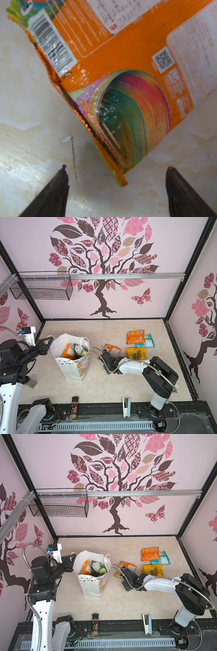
Centering the tool tip on the orange packet near (x=139, y=56) calls for a sideways translation of 1.5 centimeters to the right.
Aligning the fingers with the orange packet near (x=139, y=56), as seen in the wrist camera, takes a vertical move of 6.5 centimeters up.
Judging by eye, the orange packet near (x=139, y=56) is 8.6 centimeters from the camera.
